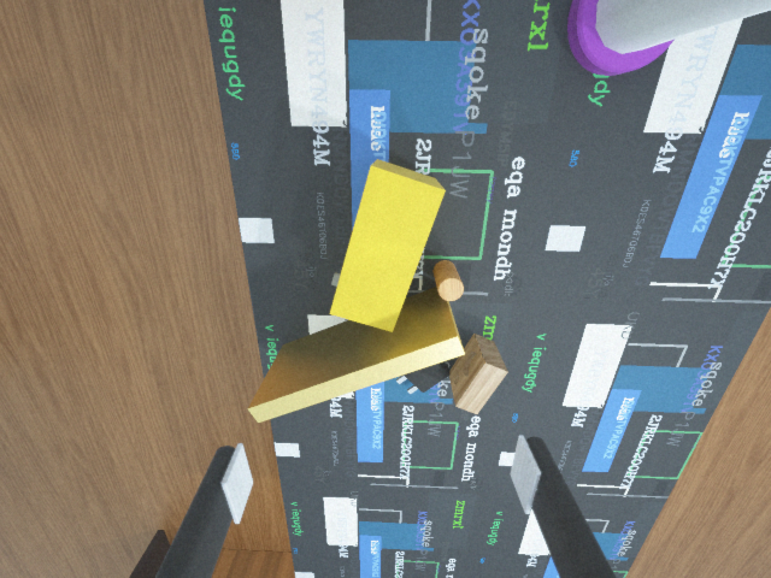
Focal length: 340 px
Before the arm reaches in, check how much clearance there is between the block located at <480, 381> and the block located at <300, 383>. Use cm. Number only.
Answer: 5.9
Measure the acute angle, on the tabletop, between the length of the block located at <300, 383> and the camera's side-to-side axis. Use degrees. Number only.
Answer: 24
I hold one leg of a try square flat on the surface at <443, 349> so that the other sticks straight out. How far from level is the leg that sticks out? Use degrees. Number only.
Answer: 90
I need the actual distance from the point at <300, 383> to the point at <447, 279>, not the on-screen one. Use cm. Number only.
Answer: 17.9
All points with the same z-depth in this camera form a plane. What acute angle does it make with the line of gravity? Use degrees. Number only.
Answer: 66
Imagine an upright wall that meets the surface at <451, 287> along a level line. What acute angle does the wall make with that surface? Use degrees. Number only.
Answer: 90
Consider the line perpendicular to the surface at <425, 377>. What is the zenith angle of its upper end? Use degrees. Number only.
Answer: 0
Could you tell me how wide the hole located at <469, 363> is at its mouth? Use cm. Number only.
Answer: 3.1
